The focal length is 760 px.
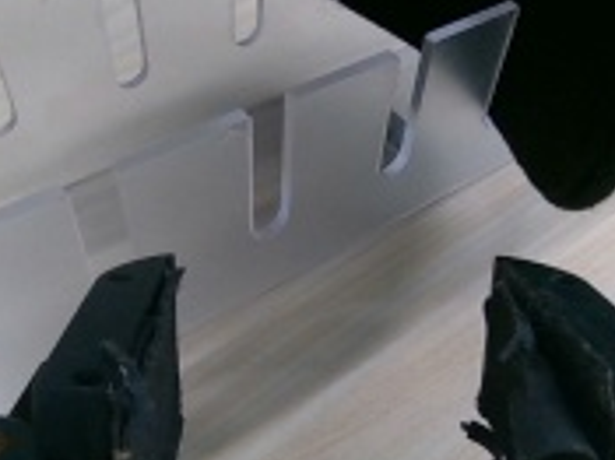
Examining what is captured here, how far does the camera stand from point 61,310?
137 mm

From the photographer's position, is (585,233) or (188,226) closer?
(188,226)

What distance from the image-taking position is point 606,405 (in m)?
0.08

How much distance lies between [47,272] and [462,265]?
133 mm

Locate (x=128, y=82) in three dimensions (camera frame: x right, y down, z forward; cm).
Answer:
(-5.1, -4.1, 21.5)

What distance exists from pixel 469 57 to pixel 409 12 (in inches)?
1.71

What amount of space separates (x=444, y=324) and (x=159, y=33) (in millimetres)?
112

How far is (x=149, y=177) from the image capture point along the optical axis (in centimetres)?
13.6

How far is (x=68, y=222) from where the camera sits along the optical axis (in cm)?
13.0

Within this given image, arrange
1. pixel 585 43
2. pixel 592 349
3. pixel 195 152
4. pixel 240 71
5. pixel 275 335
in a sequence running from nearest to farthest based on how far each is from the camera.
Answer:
pixel 592 349, pixel 195 152, pixel 585 43, pixel 275 335, pixel 240 71

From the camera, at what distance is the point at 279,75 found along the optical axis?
0.815 feet

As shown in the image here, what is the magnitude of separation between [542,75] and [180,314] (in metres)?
0.10

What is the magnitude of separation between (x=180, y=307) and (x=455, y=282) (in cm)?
8.5

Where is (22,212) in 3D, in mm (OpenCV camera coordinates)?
(-47, -3, 122)

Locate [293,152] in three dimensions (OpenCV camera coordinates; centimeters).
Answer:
(-0.3, -1.6, 16.1)

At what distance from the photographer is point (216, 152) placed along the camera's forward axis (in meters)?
0.14

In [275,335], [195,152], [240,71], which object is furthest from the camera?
[240,71]

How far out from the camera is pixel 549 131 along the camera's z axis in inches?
7.59

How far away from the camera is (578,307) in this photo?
0.307 ft

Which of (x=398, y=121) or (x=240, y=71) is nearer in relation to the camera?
(x=398, y=121)

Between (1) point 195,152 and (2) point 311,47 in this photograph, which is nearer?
(1) point 195,152

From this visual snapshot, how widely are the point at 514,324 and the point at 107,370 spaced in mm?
54

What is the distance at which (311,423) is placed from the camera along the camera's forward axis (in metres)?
0.19
